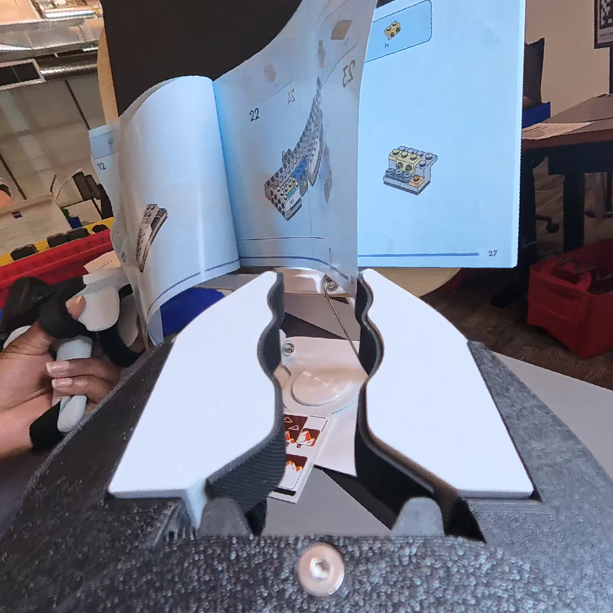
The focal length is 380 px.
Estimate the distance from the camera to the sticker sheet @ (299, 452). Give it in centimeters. The depth of the sticker sheet @ (299, 452) is 32.3 cm.
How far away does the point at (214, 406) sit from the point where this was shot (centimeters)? The point at (214, 406) has a depth from the camera of 7.8 cm.
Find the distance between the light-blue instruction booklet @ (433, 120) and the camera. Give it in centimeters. The depth of the light-blue instruction booklet @ (433, 120) is 17.7 cm.
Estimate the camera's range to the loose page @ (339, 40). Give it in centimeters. The estimated depth of the loose page @ (339, 40) from the camera is 14.4 cm.
